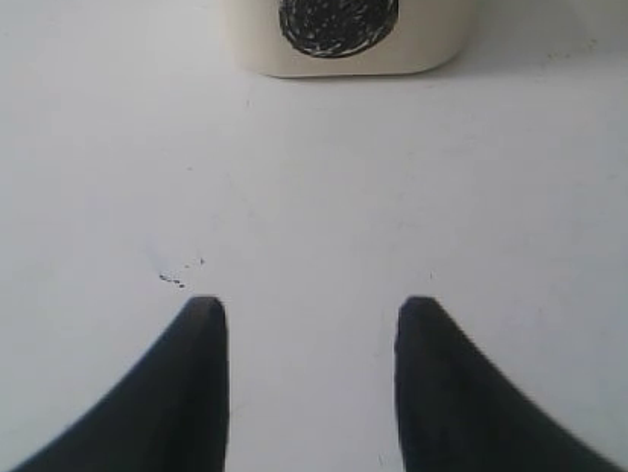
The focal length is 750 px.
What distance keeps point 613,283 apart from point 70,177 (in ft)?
0.805

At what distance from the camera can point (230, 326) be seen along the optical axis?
0.942 ft

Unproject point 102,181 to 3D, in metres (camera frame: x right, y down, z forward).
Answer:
(-0.101, -0.026, 0.355)

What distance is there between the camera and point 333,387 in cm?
26.6

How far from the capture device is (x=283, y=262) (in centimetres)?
31.1

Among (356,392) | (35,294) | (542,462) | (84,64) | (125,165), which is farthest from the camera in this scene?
(84,64)

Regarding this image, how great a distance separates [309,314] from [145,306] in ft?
0.210

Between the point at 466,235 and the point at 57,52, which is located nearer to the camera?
the point at 466,235

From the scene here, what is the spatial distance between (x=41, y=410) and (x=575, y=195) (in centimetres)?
23.4

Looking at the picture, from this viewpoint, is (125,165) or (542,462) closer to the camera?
(542,462)

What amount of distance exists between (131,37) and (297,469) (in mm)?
323

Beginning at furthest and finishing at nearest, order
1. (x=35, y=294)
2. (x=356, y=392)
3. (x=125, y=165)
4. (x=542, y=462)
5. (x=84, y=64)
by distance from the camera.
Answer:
(x=84, y=64)
(x=125, y=165)
(x=35, y=294)
(x=356, y=392)
(x=542, y=462)

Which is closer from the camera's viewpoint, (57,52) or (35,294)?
(35,294)

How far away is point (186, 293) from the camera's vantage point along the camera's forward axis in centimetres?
30.0

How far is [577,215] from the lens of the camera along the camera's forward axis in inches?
12.87

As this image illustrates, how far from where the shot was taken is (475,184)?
0.344 meters

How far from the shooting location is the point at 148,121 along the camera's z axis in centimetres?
39.4

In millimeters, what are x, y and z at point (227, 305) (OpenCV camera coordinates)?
(-34, 27, 295)

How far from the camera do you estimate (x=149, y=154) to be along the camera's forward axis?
37.1 cm

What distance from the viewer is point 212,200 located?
34.3 cm

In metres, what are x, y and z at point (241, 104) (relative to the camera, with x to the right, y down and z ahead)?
(-0.040, -0.072, 0.404)

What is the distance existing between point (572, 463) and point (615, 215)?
0.271 metres

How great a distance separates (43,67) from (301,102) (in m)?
0.164
